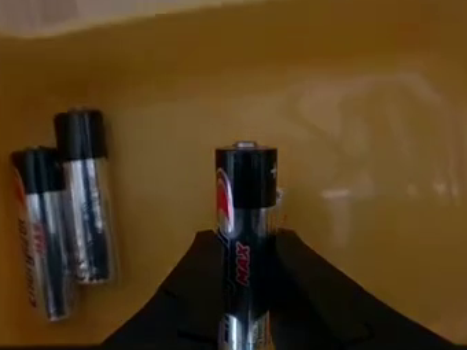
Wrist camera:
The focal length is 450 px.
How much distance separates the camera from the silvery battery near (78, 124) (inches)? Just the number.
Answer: 5.0
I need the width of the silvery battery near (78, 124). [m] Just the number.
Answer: 0.011
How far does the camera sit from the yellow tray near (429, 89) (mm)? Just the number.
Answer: 125
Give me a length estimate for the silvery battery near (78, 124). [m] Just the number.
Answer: 0.049
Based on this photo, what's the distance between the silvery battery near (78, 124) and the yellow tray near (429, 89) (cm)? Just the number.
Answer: 9.9
